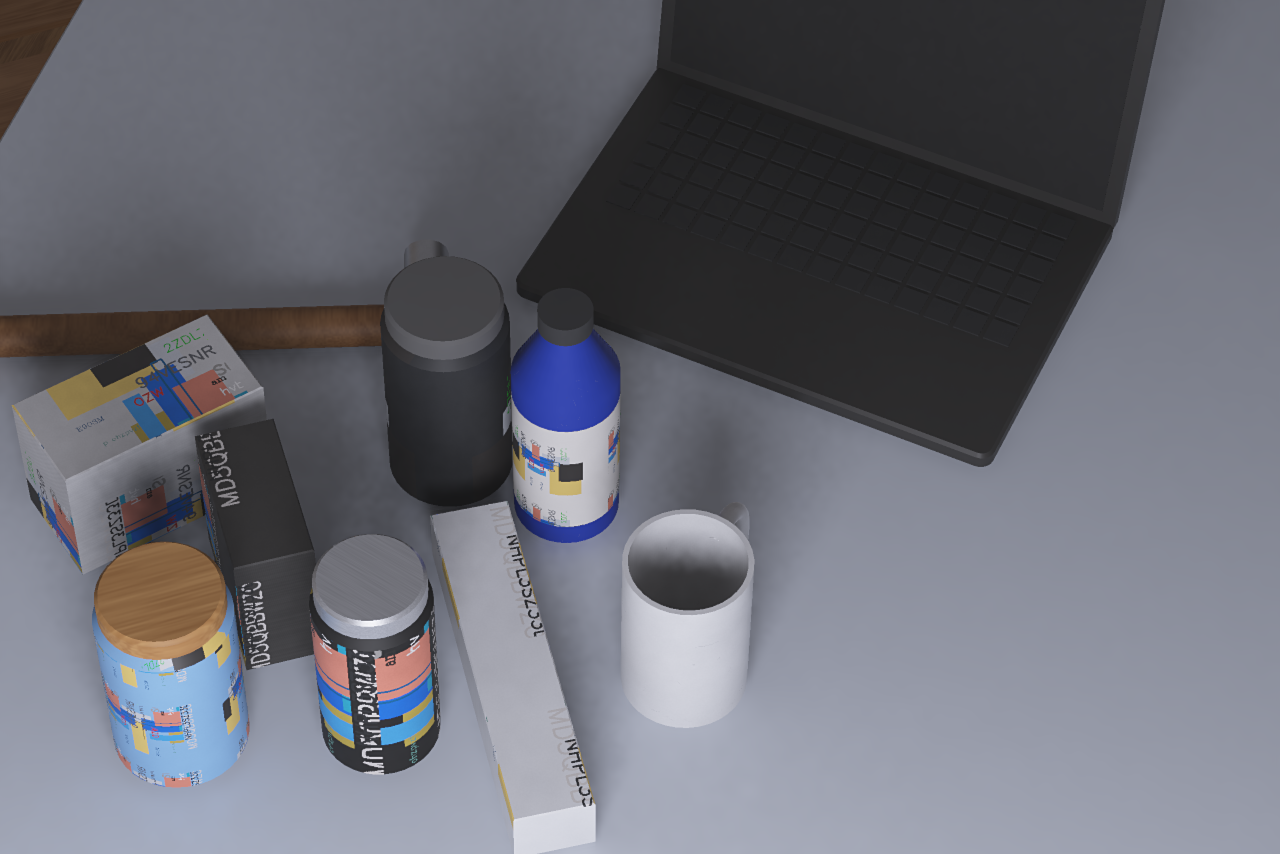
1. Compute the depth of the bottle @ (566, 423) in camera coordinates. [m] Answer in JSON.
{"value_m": 1.88}
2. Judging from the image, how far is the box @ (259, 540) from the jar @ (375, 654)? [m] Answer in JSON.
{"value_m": 0.11}
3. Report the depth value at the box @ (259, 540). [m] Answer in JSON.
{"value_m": 1.84}
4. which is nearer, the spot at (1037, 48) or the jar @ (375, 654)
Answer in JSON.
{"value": "jar @ (375, 654)"}
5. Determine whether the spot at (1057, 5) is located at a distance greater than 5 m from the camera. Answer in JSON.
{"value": false}
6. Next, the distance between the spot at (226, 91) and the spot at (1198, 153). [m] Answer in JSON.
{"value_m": 0.61}
